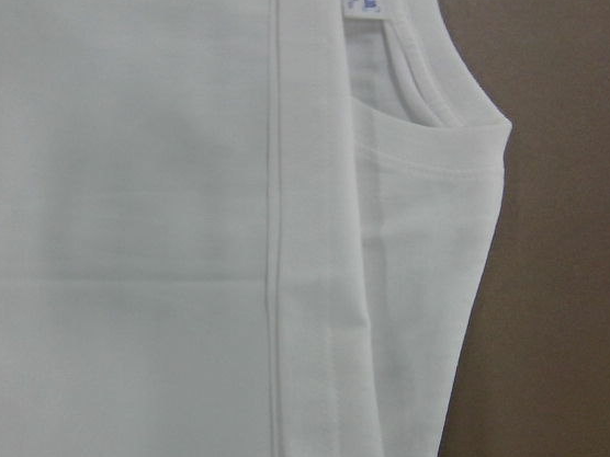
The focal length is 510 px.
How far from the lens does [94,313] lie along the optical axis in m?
0.226

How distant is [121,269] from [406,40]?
0.179 metres

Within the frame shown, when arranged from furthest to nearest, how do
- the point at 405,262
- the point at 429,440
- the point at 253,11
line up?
the point at 253,11, the point at 405,262, the point at 429,440

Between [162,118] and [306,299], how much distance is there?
0.113m

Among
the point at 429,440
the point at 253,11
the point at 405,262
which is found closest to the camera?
the point at 429,440

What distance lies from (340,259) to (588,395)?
123mm

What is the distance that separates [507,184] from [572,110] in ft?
0.176

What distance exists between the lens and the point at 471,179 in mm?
242

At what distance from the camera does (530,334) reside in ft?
0.739

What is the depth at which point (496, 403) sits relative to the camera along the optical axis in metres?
0.217

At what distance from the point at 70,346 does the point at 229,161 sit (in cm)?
10.9

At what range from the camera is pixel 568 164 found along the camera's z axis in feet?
0.807

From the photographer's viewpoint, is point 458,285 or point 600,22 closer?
point 458,285

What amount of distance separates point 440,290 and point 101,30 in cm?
21.5

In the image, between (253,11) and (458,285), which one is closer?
(458,285)

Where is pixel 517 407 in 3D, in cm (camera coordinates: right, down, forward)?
(9.2, 7.7, 21.7)

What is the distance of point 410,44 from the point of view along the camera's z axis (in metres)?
0.259

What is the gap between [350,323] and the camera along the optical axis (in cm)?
22.4

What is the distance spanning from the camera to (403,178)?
0.242 meters

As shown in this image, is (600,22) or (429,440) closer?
(429,440)

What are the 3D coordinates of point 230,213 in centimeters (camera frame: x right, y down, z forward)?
(-3.5, -0.7, 23.8)

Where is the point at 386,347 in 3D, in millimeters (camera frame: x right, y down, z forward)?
(36, 53, 222)

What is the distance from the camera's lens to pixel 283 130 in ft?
0.816
